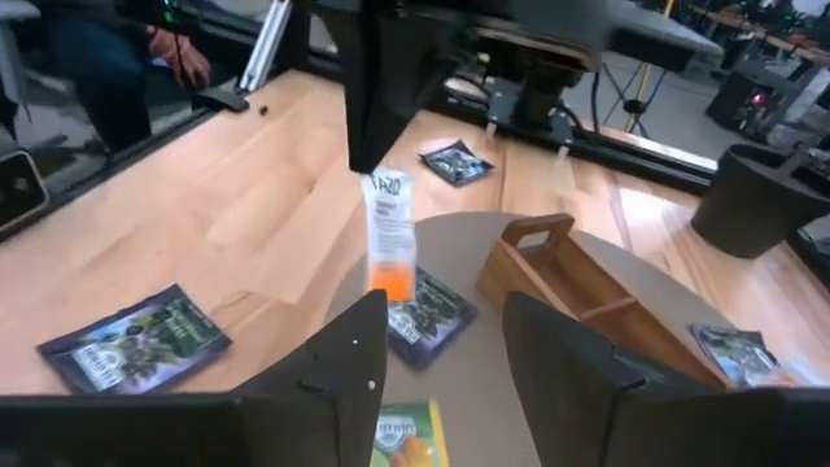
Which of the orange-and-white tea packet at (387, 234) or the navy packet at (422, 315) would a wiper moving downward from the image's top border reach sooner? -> The orange-and-white tea packet.
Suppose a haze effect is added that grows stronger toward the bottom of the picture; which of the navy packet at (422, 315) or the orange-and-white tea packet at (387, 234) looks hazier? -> The navy packet.
